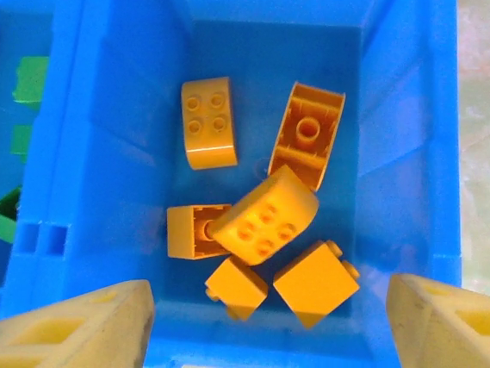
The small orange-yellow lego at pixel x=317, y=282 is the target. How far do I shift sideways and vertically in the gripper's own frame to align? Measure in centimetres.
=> 2.9 cm right, 7.0 cm down.
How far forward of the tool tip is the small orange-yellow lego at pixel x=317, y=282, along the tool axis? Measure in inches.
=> Roughly 3.0 in.
